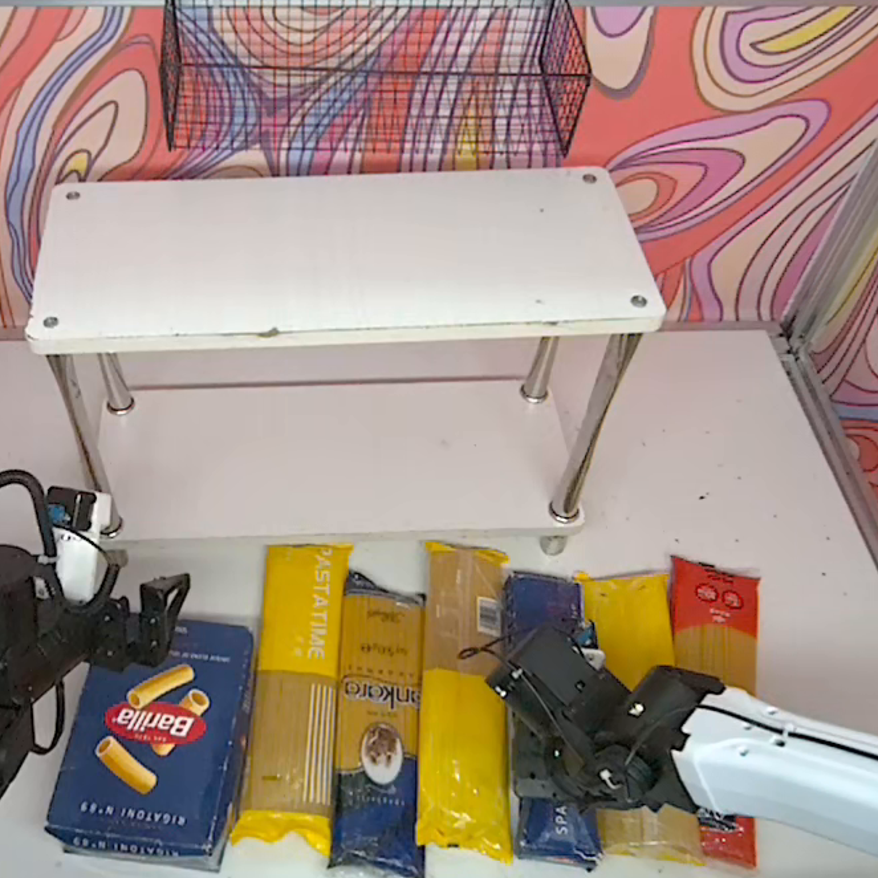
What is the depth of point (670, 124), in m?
1.061
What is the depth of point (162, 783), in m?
0.814
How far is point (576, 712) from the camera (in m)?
0.677
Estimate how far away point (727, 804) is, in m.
0.585
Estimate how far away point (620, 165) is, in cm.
111.5
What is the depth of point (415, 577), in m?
1.005
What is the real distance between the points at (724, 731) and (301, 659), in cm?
43.3
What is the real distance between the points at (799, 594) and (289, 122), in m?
0.732
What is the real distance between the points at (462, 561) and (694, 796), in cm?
40.3
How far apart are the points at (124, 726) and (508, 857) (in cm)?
34.7
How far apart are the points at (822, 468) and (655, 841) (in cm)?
52.0
